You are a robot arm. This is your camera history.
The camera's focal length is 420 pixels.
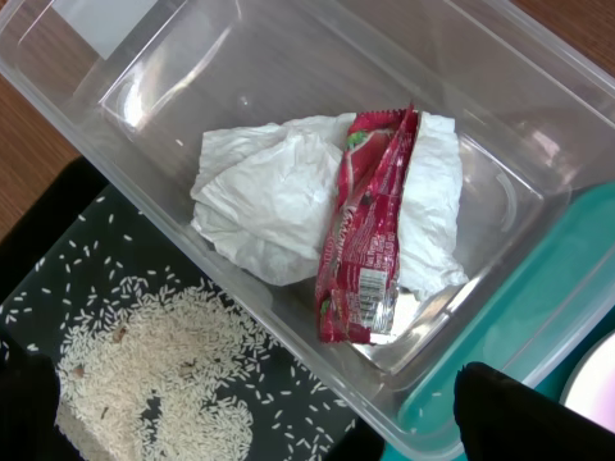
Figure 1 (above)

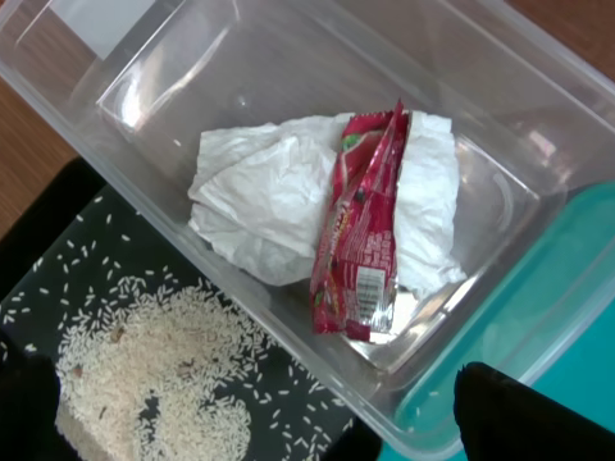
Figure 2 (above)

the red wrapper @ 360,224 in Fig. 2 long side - 13 cm
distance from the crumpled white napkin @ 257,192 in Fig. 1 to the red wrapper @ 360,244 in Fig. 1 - 7 cm
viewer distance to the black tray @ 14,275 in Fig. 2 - 31 cm
